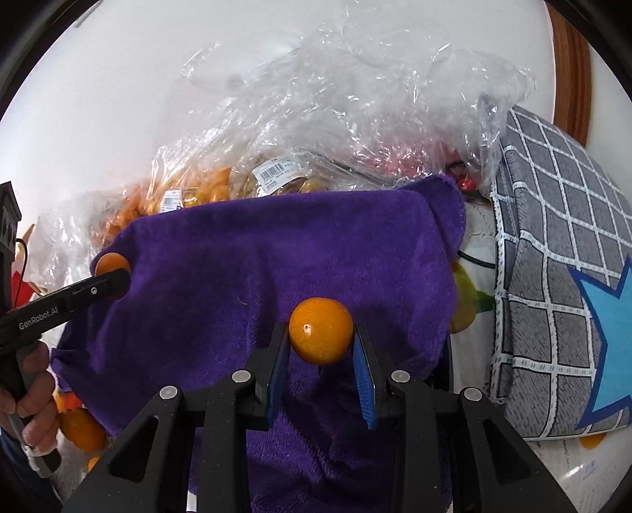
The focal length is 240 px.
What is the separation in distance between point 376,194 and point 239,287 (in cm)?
12.3

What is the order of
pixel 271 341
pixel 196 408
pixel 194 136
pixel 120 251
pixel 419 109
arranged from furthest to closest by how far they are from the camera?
pixel 194 136 > pixel 120 251 > pixel 419 109 > pixel 271 341 > pixel 196 408

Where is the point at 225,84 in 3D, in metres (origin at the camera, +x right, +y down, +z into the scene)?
(-0.123, -0.239, 0.231)

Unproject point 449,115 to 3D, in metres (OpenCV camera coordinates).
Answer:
(0.102, -0.121, 0.145)

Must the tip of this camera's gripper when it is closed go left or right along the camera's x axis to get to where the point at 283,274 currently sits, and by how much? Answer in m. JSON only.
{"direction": "left", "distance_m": 0.029}

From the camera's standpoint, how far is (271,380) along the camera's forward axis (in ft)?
0.246

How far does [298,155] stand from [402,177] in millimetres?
98

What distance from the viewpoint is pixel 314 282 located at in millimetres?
169

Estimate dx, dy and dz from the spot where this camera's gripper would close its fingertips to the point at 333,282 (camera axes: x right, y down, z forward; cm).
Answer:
(0.8, -2.7, 3.7)

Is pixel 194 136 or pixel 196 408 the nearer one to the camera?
pixel 196 408

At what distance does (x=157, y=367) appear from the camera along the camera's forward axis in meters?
0.141

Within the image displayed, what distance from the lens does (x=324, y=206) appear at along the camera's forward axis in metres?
0.183

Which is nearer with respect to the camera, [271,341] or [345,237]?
[271,341]

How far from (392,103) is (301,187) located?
118 millimetres

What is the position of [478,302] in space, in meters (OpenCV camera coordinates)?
(0.108, 0.024, 0.140)

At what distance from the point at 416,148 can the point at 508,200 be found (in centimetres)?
9.1

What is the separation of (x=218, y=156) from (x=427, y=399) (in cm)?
32.4

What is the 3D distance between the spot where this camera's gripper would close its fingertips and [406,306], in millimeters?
52

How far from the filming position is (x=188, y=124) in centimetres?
25.9

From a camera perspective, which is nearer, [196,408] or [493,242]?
[196,408]

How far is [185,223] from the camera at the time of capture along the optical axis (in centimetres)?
22.2

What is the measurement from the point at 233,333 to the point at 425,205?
0.157 m

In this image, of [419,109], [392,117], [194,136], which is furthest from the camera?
[194,136]

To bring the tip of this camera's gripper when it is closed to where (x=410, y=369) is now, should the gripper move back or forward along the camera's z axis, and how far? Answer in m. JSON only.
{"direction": "back", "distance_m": 0.026}

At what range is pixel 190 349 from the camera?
0.487 feet

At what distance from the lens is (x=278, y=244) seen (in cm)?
19.9

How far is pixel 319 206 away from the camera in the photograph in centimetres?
18.5
